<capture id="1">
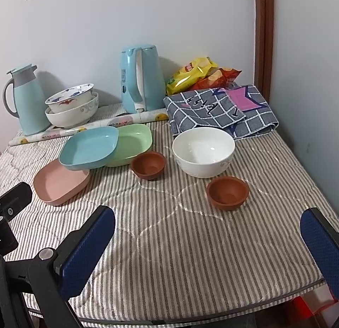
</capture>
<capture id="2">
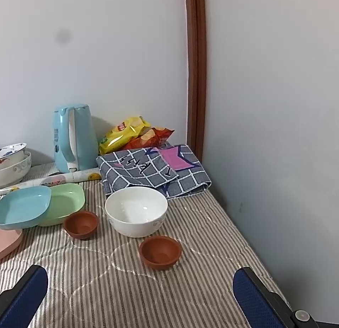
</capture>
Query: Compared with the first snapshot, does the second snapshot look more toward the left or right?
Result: Right.
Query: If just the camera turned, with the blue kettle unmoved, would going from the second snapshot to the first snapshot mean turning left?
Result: Yes.
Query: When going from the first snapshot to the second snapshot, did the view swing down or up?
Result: Up.
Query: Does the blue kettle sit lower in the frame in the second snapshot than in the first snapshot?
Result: Yes.
